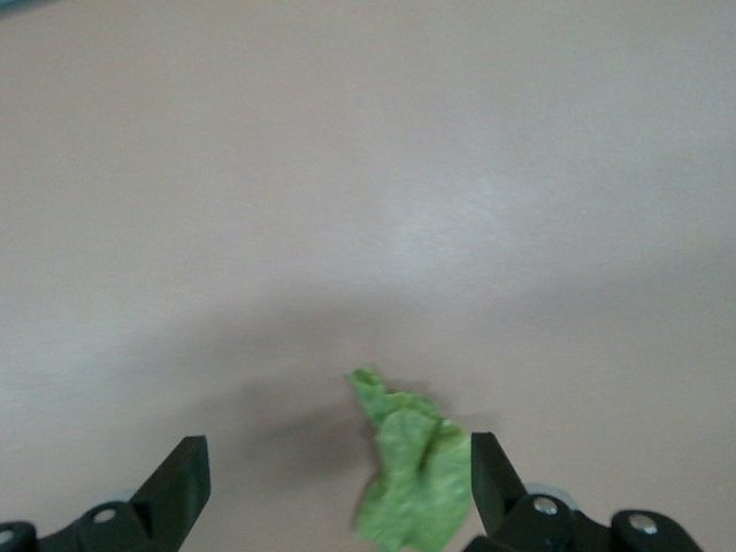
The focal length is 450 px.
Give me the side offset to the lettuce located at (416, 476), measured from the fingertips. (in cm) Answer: 3.7 cm to the right.
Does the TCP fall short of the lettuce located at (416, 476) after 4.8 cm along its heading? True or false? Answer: True.
